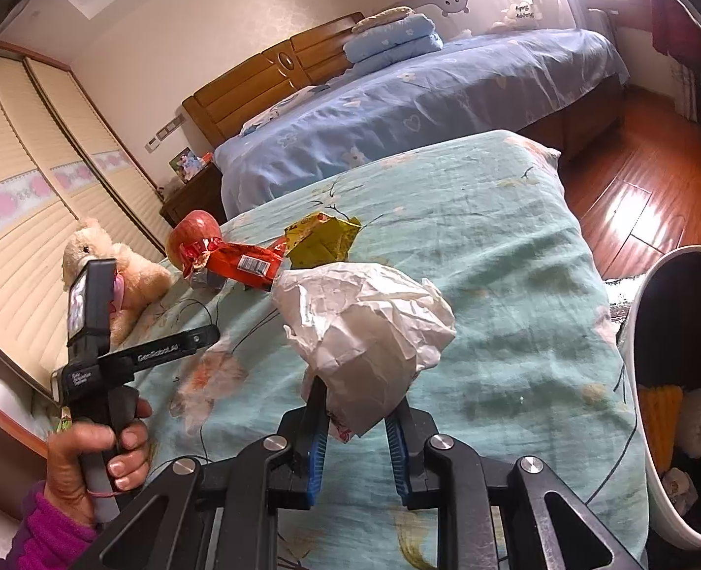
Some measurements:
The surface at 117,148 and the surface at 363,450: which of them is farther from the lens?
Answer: surface at 117,148
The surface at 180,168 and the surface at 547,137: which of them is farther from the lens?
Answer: surface at 180,168
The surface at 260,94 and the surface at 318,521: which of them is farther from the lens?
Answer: surface at 260,94
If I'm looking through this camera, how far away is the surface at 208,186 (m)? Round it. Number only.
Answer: 1.9
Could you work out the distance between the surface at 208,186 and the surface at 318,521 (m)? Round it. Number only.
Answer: 2.2
